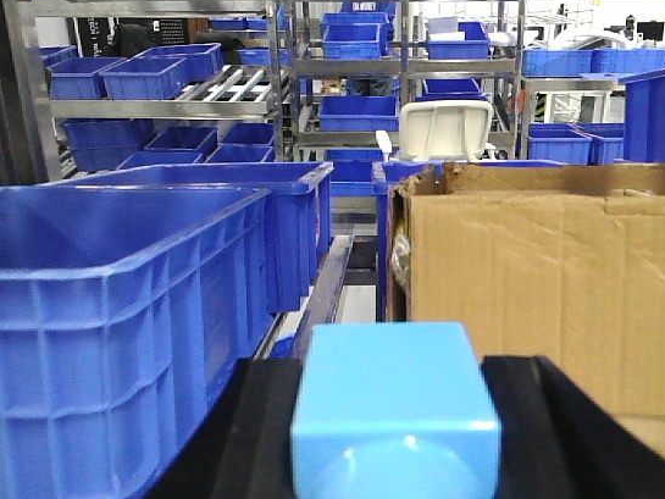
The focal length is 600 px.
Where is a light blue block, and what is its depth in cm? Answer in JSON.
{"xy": [395, 409], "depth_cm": 9.2}
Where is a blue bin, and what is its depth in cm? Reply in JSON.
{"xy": [121, 317], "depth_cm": 33.0}
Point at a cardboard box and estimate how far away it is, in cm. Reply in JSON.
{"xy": [586, 295], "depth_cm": 42.3}
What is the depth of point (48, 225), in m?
0.726
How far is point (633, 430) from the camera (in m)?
0.434
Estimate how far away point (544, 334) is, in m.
0.431
